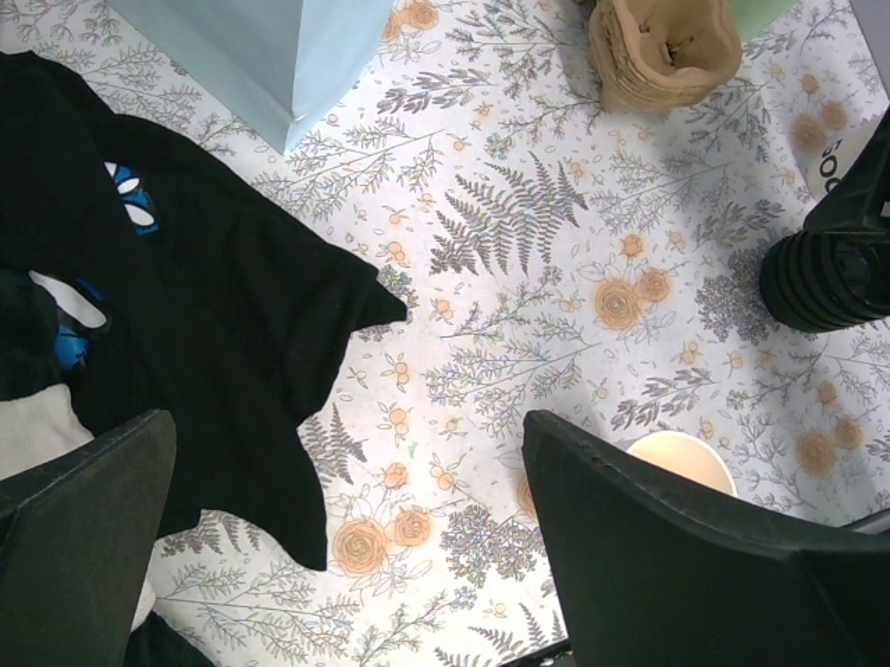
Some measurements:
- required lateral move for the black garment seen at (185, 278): left
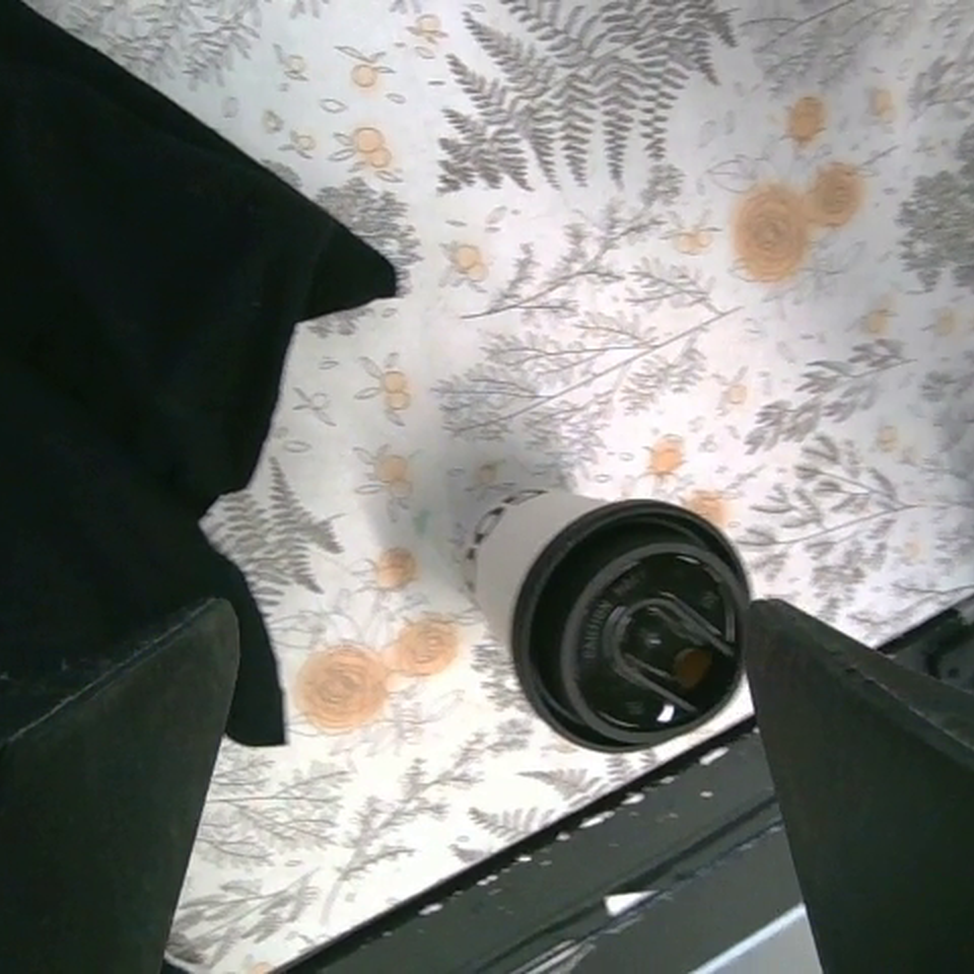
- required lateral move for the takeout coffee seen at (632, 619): right
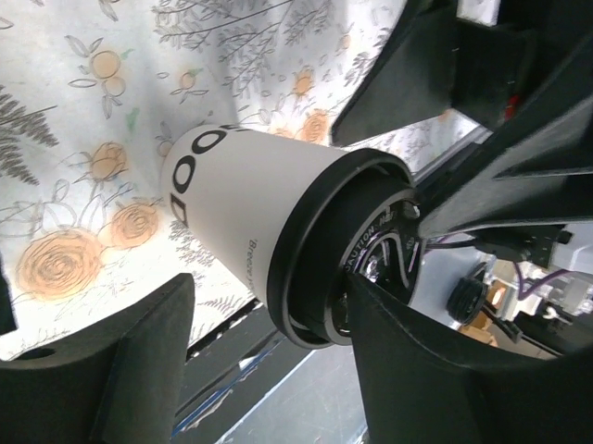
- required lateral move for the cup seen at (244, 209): left
